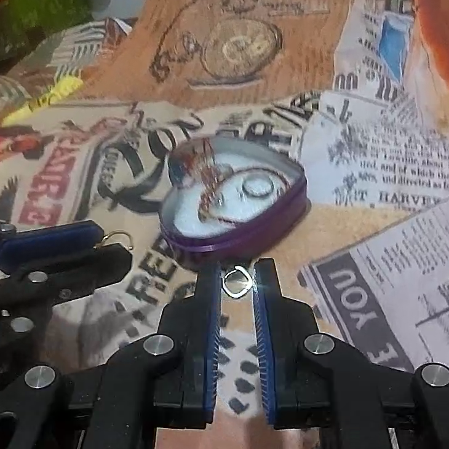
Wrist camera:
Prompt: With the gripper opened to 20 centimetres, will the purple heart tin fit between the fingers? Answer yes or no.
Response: Yes

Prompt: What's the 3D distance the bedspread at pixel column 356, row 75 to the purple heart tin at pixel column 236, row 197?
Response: 29.1 centimetres

